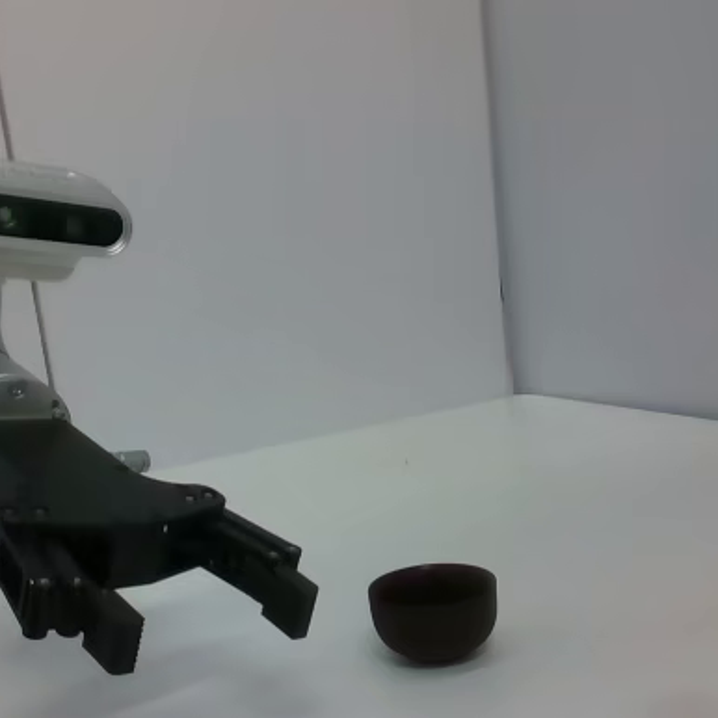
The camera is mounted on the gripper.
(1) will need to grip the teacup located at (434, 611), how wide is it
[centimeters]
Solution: About 4.9 cm
